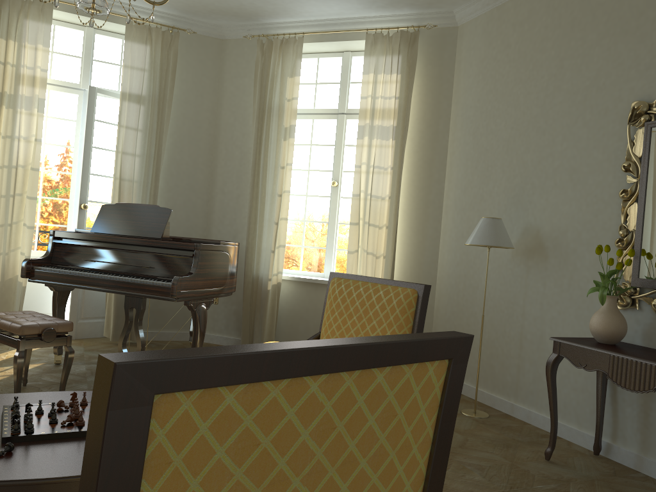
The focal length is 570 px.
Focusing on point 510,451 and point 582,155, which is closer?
point 510,451

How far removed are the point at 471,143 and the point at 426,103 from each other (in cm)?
72

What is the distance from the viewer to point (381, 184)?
18.5 ft

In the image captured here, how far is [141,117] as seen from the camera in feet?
19.9

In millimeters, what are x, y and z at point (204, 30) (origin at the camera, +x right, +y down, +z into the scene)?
(-1402, -2437, 6424)

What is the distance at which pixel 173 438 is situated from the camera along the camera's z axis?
26.0 inches

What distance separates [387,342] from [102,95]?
20.0ft

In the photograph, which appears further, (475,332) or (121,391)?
(475,332)

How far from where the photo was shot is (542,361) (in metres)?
4.29

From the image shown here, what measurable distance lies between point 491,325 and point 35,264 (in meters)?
3.83

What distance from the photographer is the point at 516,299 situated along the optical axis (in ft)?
15.1

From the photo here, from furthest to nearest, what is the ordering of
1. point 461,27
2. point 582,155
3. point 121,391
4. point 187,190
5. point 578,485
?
point 187,190, point 461,27, point 582,155, point 578,485, point 121,391

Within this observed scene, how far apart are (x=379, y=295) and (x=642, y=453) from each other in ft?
7.10

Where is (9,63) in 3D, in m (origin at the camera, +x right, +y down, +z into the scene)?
(-3.11, -1.79, 5.55)

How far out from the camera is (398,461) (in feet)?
3.17

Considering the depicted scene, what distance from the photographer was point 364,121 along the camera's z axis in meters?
5.74

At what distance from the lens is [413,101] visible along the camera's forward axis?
574cm

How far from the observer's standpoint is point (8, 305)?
18.6 feet

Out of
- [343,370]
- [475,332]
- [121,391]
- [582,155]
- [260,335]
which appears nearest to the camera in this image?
[121,391]

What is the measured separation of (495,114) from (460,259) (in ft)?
4.39

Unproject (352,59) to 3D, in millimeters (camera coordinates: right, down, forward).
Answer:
(275, -2079, 6325)

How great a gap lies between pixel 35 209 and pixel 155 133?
1443 millimetres

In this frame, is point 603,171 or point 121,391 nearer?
point 121,391
